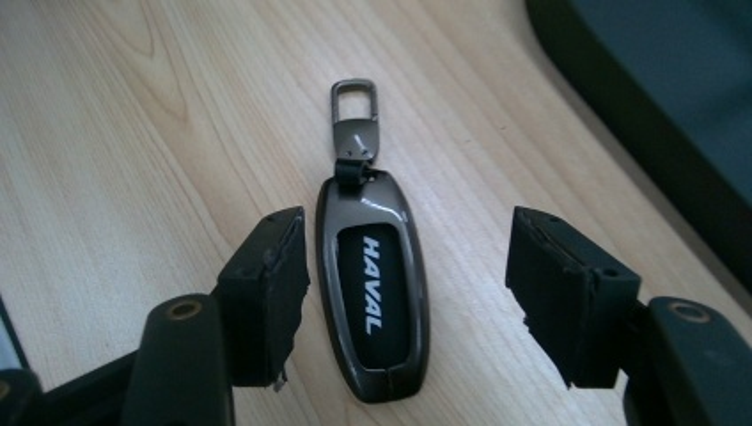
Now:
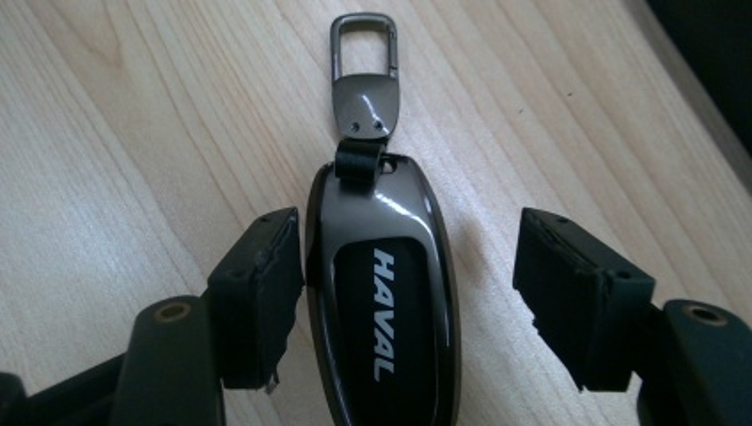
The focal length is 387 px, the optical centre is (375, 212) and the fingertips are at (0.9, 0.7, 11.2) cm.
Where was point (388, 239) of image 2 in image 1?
[373, 225]
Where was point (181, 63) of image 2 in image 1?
[228, 117]
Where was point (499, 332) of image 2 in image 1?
[460, 301]
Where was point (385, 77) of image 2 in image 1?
[369, 120]
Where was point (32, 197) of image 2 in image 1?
[122, 210]
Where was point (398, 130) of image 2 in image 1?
[379, 156]
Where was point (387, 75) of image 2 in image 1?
[370, 119]
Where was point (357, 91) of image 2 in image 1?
[350, 130]
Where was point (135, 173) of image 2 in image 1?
[194, 191]
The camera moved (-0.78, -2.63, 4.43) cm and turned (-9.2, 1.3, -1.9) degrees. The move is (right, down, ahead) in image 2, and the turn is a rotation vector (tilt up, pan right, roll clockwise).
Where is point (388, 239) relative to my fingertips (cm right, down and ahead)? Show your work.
Same point in image 1: (373, 225)
Lens distortion: small
Corrected for the turn = (373, 225) rotated by (9.2, -1.3, 1.9) degrees = (365, 162)
Parallax in y = 162 - 239 = -77 px
Pixels from centre = 162 - 212 = -50 px
Depth = (focal length · move down - pixels from centre · move ahead) / parallax = (387 · (-2.63) - (-50) · 4.43) / (-77) = (-1017.81 - (-221.5)) / (-77) = -796.31 / (-77) = 10.3 cm
Right of the camera = (x - centre x) · depth / focal length = (388 - 375) · 10.3 / 387 = 0.3 cm
Down from the camera = (y - centre y) · depth / focal length = (239 - 212) · 10.3 / 387 = 0.7 cm
Offset = (right, down, depth) - fingertips = (0.3, 0.7, 10.3) - (0.9, 0.7, 11.2) = (-0.6, 0.0, -0.9) cm
If I closed now, would that point be between the fingertips? yes
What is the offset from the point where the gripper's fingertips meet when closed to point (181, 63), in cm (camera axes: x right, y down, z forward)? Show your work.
Same point in image 1: (228, 117)
Lens distortion: small
Corrected for the turn = (228, 117) rotated by (9.2, -1.3, 1.9) degrees = (214, 41)
Parallax in x = 214 - 181 = 33 px
Pixels from centre = 214 - 375 = -161 px
Depth = (focal length · move right - pixels from centre · move ahead) / parallax = (387 · (-0.78) - (-161) · 4.43) / 33 = (-301.86 - (-713.23)) / 33 = 411.37 / 33 = 12.5 cm
Right of the camera = (x - centre x) · depth / focal length = (181 - 375) · 12.5 / 387 = -6.3 cm
Down from the camera = (y - centre y) · depth / focal length = (63 - 212) · 12.5 / 387 = -4.8 cm
Offset = (right, down, depth) - fingertips = (-6.3, -4.8, 12.5) - (0.9, 0.7, 11.2) = (-7.2, -5.5, 1.3) cm
If I closed now, would that point be between the fingertips? no
